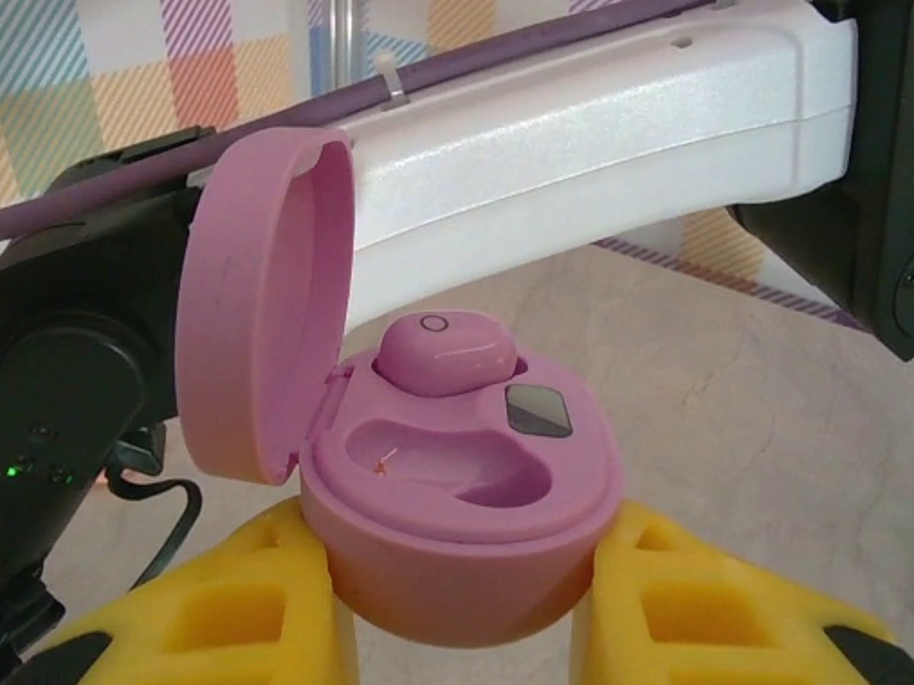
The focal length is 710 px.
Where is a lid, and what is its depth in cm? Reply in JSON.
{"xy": [262, 310], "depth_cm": 6.4}
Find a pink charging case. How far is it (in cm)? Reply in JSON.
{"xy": [460, 563], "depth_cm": 6.9}
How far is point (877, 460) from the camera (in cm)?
52.5
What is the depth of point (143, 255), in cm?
16.8
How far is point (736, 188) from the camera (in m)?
0.201
